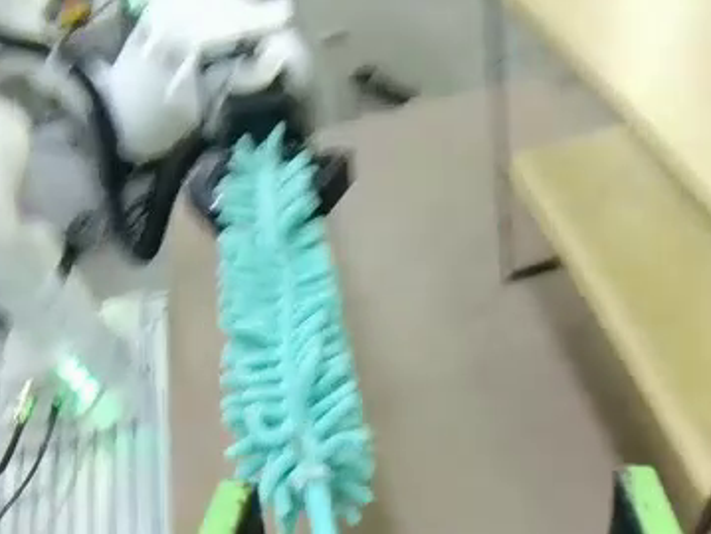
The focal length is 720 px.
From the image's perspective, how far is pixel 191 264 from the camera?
94.3cm

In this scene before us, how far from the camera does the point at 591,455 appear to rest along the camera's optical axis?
1.909 feet

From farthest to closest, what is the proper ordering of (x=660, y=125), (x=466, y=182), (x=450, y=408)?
(x=466, y=182) → (x=450, y=408) → (x=660, y=125)

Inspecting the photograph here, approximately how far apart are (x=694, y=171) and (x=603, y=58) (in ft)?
0.401

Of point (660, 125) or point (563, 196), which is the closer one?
point (660, 125)

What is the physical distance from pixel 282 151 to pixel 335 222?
386 mm

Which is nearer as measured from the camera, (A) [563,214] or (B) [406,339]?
(A) [563,214]

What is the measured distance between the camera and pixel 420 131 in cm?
100.5

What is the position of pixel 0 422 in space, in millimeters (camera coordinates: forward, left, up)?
(980, 533, -230)

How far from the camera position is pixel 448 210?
86.8cm

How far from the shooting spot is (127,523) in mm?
813

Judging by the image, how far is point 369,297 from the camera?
2.639 feet

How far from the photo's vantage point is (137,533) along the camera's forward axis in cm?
80.2

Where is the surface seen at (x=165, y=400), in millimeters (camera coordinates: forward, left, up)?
(936, 256, -178)

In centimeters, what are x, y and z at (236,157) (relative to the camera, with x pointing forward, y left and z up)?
(53.4, 8.9, 8.3)

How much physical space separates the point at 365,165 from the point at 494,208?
0.713 feet

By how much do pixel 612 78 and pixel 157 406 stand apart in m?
0.742

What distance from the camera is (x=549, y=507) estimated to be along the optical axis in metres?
0.559

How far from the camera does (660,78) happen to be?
381 mm

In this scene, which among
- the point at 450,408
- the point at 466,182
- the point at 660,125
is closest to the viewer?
the point at 660,125

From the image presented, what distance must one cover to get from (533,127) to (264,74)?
49.9 centimetres

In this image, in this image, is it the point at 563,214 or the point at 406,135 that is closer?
the point at 563,214

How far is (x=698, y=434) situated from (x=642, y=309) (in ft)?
0.354
